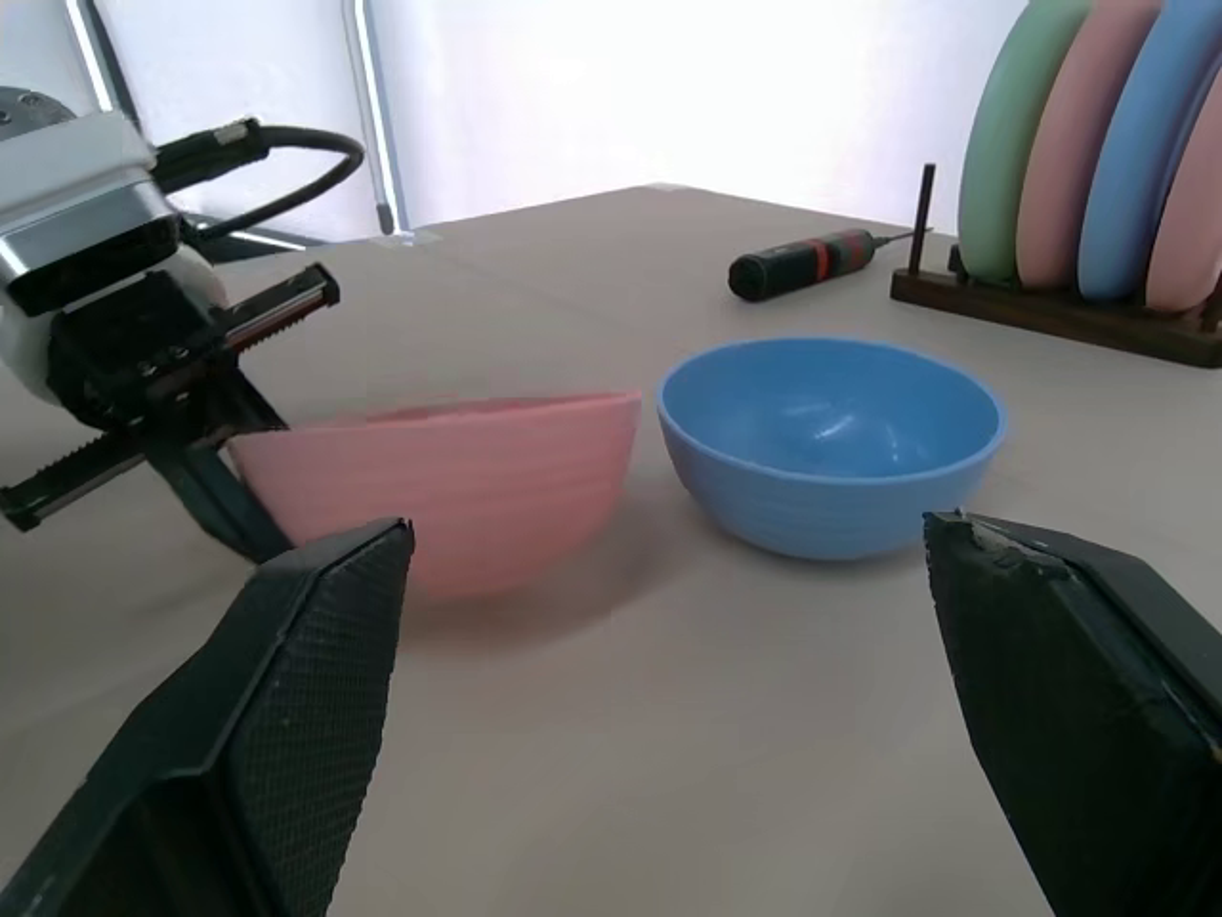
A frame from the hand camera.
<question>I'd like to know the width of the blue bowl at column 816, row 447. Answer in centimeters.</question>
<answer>10.8 centimeters</answer>
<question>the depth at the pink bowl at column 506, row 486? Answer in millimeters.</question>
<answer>209 millimeters</answer>
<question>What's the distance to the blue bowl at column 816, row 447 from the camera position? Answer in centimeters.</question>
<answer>33.6 centimeters</answer>
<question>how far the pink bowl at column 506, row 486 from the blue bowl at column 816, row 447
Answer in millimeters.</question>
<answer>176 millimeters</answer>
